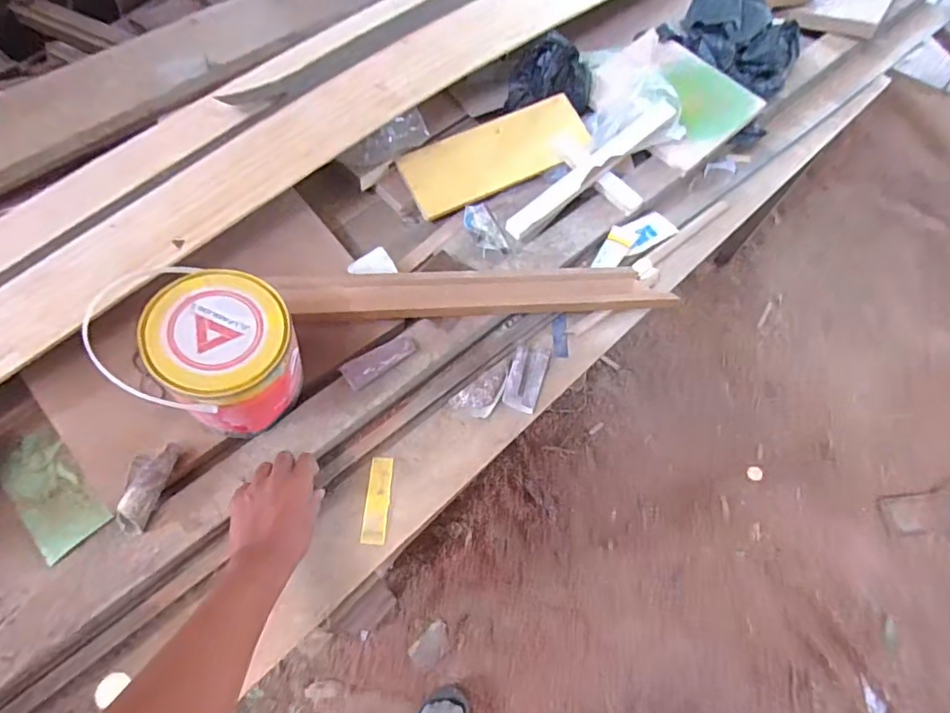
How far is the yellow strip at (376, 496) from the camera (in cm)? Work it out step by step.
Endpoints: (384, 457), (371, 545)
Actual span ≈ 11.6 cm
Span in pixels = √((384 - 371)² + (545 - 457)²) = 89 px
Focal length ≈ 540 px
Distance from the camera = focal length × actual span / span in pixels = 540 × 11.6 / 89 = 70.4 cm
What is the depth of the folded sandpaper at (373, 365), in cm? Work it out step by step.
Endpoints: (345, 380), (416, 341)
Actual span ≈ 10.9 cm
Span in pixels = √((416 - 345)² + (380 - 341)²) = 81 px
Distance from the camera = focal length × actual span / span in pixels = 540 × 10.9 / 81 = 72.7 cm
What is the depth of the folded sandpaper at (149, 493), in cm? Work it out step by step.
Endpoints: (169, 443), (128, 533)
Actual span ≈ 11.7 cm
Span in pixels = √((169 - 128)² + (533 - 443)²) = 99 px
Distance from the camera = focal length × actual span / span in pixels = 540 × 11.7 / 99 = 63.8 cm
